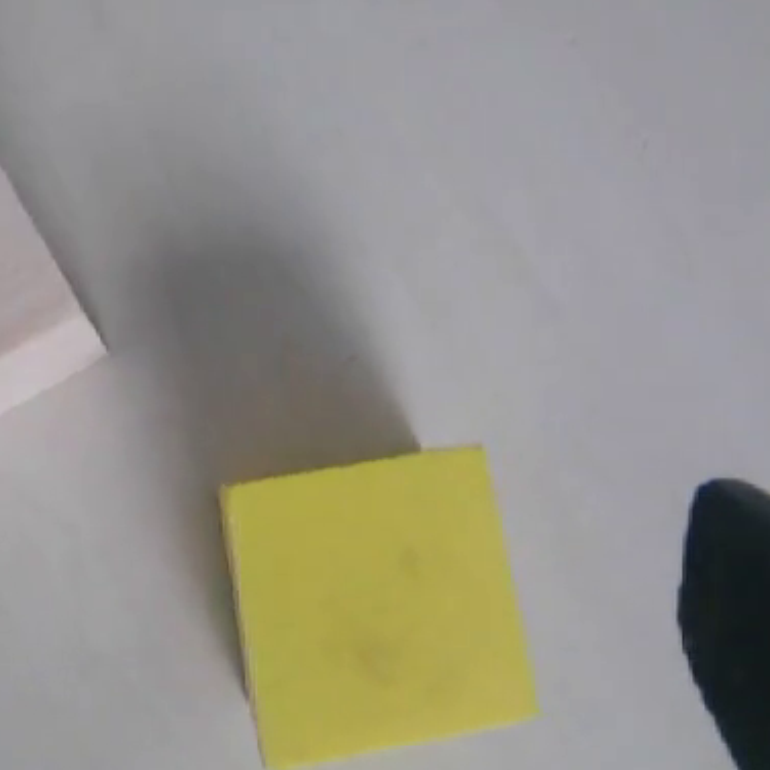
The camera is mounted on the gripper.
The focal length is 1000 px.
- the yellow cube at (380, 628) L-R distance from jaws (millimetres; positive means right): +16
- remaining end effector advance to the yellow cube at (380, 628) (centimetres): 7.6
